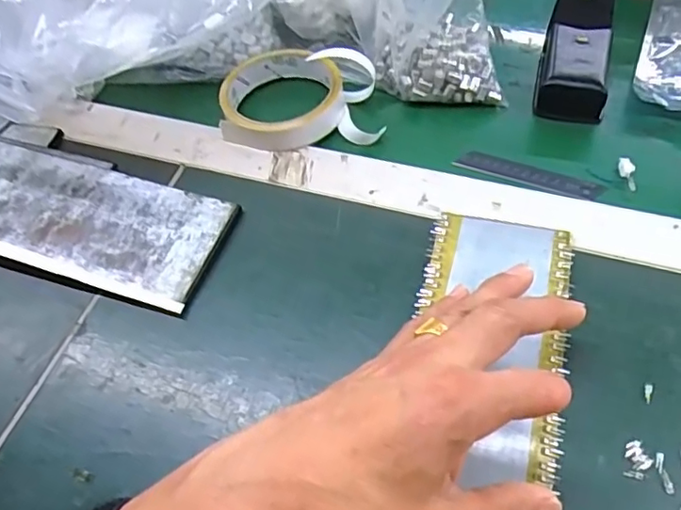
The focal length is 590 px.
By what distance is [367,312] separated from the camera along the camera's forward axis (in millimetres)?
352

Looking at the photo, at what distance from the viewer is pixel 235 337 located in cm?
35.4

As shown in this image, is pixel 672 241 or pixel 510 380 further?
pixel 672 241

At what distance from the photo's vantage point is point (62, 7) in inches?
16.78

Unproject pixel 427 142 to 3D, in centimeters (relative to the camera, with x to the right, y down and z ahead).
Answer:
(6.4, -8.2, 43.1)

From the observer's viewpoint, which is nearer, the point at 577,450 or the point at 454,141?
the point at 577,450

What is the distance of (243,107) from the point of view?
0.47 m

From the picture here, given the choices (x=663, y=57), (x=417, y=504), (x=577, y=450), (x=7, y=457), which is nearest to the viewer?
(x=417, y=504)

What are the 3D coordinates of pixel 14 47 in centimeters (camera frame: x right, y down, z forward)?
(-20.6, -13.2, 39.3)

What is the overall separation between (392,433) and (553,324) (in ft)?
0.36

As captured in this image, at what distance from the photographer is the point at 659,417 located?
0.30 m

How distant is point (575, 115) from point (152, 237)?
30.9 cm

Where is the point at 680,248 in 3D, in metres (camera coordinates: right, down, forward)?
(0.205, -0.004, 0.345)

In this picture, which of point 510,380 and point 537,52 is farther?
point 537,52

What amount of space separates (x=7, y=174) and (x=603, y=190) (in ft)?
1.35

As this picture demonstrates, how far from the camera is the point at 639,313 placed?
0.33 metres

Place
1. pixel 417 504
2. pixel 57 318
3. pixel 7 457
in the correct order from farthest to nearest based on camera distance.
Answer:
pixel 57 318 → pixel 7 457 → pixel 417 504

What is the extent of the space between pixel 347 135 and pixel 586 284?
19.8 centimetres

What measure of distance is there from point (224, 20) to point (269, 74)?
0.11 m

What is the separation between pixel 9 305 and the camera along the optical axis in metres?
0.39

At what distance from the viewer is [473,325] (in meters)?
0.26

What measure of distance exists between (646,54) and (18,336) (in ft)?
1.56

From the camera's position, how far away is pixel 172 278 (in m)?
0.38
